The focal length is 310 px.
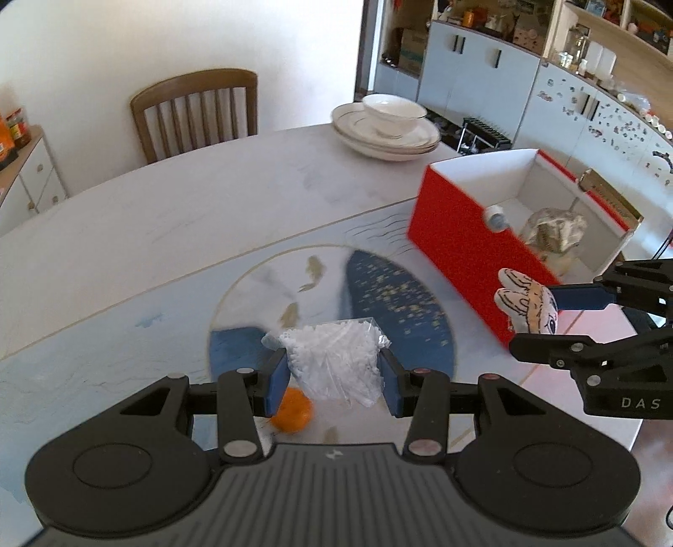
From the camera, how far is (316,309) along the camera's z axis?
0.32 meters

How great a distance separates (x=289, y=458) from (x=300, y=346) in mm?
89

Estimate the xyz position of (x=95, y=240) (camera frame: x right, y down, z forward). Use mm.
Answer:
(-347, -59, 360)

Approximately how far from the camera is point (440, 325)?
1.044 feet

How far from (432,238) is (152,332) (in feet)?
1.08

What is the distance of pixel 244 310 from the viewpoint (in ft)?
1.03

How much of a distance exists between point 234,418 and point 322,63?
1.36 meters

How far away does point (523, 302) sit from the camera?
163 millimetres

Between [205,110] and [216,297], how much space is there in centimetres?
94.8

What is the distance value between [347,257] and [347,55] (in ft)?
3.83

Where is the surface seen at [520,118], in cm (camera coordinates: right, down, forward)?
(123.0, -107.3, 160.6)

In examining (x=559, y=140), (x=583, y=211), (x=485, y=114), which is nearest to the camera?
(x=583, y=211)

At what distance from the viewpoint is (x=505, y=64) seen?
4.873ft

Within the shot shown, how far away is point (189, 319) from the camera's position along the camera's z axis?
300 millimetres

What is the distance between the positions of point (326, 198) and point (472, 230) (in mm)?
217

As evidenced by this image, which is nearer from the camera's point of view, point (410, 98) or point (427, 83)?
point (427, 83)

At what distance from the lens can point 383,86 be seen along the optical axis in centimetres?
263.8

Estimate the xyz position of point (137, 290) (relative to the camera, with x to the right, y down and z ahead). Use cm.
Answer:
(-22.8, 1.1, 31.6)

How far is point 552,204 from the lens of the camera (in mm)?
428

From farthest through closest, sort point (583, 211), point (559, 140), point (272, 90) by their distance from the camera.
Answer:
point (559, 140) > point (272, 90) > point (583, 211)

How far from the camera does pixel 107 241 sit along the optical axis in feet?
1.18

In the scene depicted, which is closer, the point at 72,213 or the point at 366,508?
the point at 366,508

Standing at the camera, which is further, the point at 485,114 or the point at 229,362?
the point at 485,114
